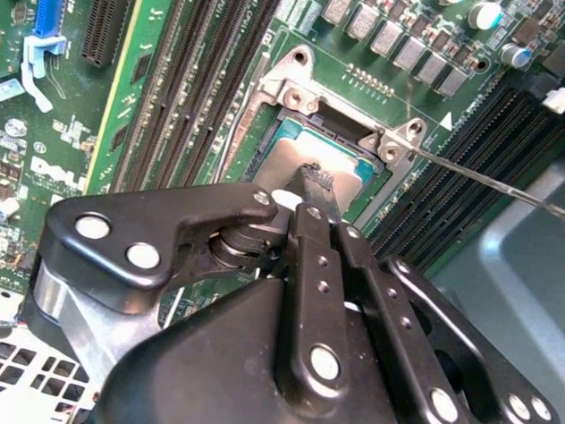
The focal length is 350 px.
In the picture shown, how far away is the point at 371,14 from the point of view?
0.392 feet

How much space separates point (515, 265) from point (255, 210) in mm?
126

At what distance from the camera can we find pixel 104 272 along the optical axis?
62mm

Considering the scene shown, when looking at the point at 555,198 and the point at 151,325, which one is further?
the point at 555,198

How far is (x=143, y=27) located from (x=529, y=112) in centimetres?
14.7

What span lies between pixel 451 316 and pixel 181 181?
0.392 ft

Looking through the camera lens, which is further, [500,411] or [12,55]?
[12,55]

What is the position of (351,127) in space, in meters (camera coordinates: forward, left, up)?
(0.147, -0.029, 0.035)

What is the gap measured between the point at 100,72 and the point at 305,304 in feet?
0.409

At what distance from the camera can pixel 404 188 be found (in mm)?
164

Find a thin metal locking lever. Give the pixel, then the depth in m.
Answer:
(480, 177), 0.114 m

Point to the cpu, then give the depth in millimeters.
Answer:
(288,159), 150 millimeters

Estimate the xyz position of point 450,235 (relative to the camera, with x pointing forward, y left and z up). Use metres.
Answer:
(0.174, -0.083, -0.012)

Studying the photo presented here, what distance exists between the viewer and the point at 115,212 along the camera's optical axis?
0.246ft

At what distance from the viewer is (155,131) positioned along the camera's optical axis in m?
0.147

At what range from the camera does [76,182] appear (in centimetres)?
16.4

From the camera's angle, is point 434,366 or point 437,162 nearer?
point 434,366

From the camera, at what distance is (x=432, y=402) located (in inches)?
2.58

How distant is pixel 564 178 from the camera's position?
15.4 cm
